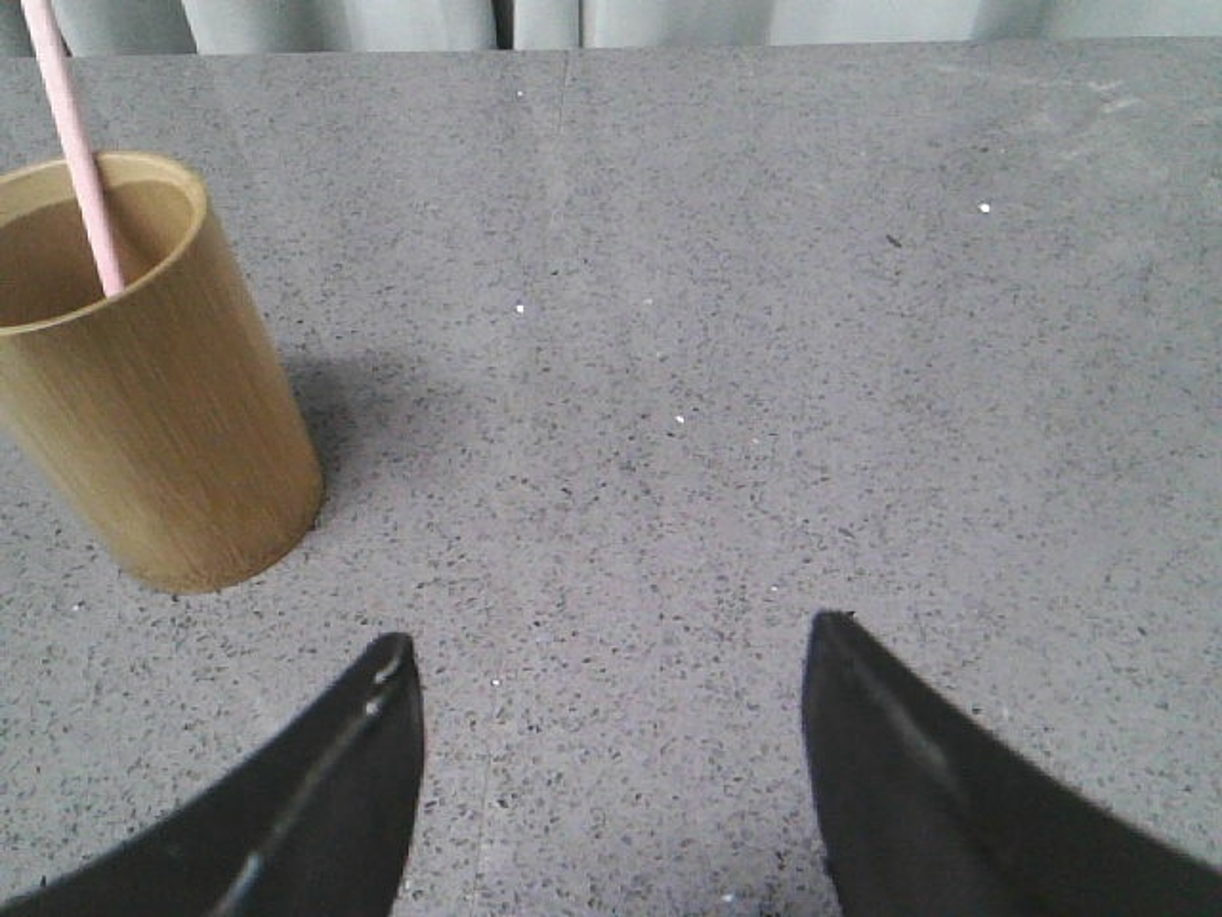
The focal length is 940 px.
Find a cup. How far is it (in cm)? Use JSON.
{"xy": [146, 396], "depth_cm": 26.3}
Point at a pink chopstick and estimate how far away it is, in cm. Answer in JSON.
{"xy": [65, 106], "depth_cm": 27.4}
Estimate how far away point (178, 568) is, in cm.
32.0
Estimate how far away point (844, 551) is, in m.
0.338
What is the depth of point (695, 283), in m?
0.435
